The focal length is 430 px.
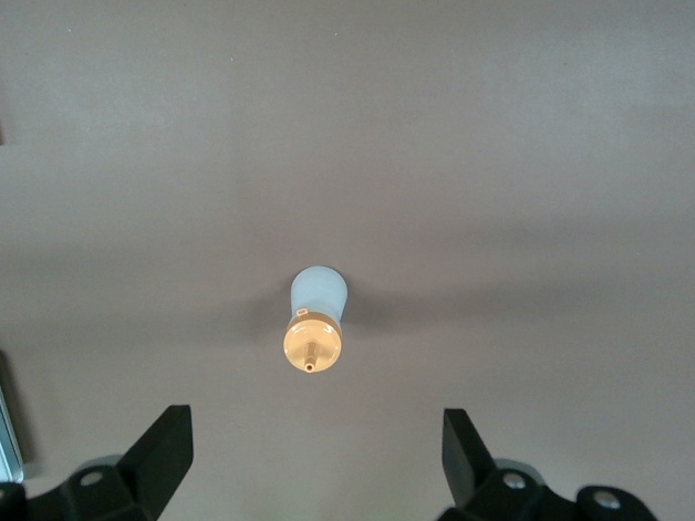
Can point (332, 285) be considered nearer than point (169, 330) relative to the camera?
Yes

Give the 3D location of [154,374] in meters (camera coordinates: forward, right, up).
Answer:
(0.567, -0.257, -0.152)

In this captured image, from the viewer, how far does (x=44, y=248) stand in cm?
52.3

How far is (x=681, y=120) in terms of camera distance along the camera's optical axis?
501mm

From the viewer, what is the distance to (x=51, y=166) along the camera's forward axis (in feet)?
1.64

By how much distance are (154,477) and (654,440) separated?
0.73m

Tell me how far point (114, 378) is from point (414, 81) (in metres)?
0.54

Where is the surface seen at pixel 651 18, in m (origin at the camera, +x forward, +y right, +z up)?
(0.473, 0.338, 0.270)

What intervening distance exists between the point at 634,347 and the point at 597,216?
196mm

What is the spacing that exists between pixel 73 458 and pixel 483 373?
582mm

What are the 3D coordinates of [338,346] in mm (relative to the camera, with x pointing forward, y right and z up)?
(394, -9, -79)

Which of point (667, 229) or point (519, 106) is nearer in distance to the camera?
point (519, 106)

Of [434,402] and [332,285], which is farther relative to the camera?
[434,402]

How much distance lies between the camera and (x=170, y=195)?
51.0 centimetres

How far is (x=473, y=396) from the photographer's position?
58.6 cm

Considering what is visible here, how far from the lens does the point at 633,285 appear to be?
0.55 m

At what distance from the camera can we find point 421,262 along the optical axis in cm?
53.7

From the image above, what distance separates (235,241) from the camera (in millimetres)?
525

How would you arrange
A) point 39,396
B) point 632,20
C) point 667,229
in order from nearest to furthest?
1. point 632,20
2. point 667,229
3. point 39,396

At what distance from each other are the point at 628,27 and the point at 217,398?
67.2 centimetres

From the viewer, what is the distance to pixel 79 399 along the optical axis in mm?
574

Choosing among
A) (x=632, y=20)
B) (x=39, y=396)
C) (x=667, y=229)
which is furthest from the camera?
(x=39, y=396)

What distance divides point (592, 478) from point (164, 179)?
72.4cm
